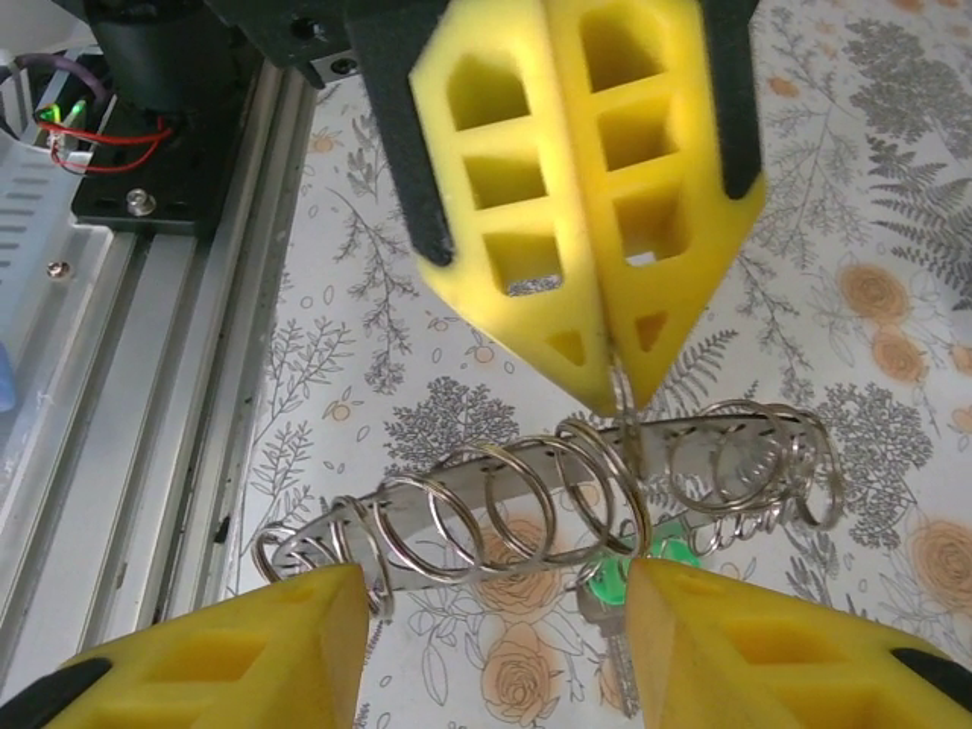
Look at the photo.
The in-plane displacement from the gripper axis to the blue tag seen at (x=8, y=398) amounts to 200 mm to the left and 44 mm down.
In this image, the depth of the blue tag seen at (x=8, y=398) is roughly 243 mm.
